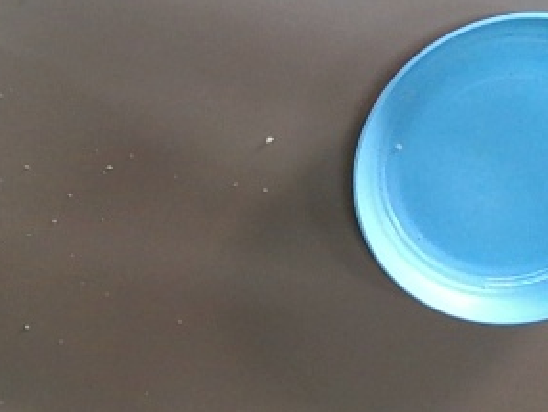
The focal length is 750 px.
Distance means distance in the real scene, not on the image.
Measure how far point (244, 368) and point (284, 146) are from each other.
16.5 centimetres
Find out if point (347, 64) is farther than 89 centimetres from the camera
Nope
Let me know the depth of point (313, 161).
47.1 centimetres
Need depth of point (85, 223) from the camera.
48.7 centimetres
